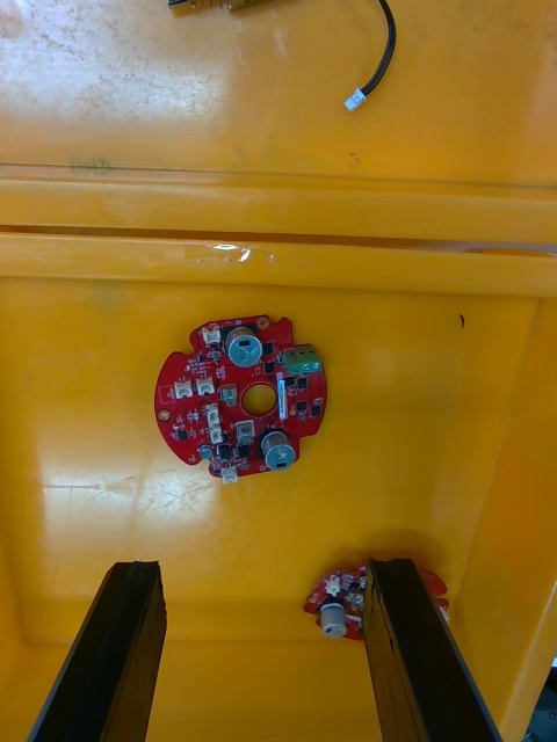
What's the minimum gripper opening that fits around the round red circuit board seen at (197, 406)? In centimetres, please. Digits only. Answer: 9.1
